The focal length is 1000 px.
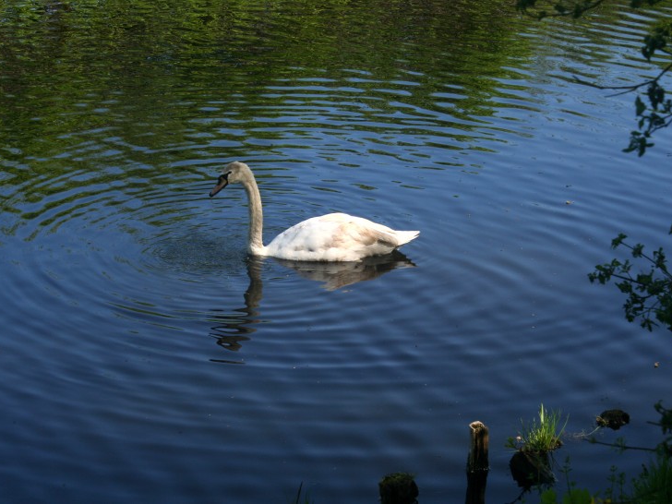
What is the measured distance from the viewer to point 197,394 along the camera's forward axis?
34.4 ft

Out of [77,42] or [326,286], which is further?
[77,42]

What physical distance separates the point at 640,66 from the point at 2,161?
50.7ft

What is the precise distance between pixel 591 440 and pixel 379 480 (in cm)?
195

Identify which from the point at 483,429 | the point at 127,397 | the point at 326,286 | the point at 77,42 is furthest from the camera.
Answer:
the point at 77,42

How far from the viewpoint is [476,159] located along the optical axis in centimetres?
1826

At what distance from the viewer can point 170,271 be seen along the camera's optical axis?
529 inches

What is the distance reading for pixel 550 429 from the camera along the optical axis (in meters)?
9.42

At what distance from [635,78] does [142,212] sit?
521 inches

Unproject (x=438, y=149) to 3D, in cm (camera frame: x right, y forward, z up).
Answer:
(193, 1880, 193)

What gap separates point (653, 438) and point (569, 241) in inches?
210

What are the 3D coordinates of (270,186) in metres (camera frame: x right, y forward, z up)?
(-1.12, 16.97, 1.12)

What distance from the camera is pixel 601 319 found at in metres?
12.5

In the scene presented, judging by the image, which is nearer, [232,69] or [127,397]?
[127,397]

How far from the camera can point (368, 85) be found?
22.8 meters

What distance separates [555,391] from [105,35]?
62.8ft

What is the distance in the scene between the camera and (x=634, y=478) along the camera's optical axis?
8.78 metres

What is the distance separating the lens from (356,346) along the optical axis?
38.1ft

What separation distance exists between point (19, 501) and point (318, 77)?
16.2 metres

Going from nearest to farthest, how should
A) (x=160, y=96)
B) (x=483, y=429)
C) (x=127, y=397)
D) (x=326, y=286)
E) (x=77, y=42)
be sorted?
1. (x=483, y=429)
2. (x=127, y=397)
3. (x=326, y=286)
4. (x=160, y=96)
5. (x=77, y=42)

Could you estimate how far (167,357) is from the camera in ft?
36.8

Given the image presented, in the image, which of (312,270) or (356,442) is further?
(312,270)

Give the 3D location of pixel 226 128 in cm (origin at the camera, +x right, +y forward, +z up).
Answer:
(-214, 1959, 242)
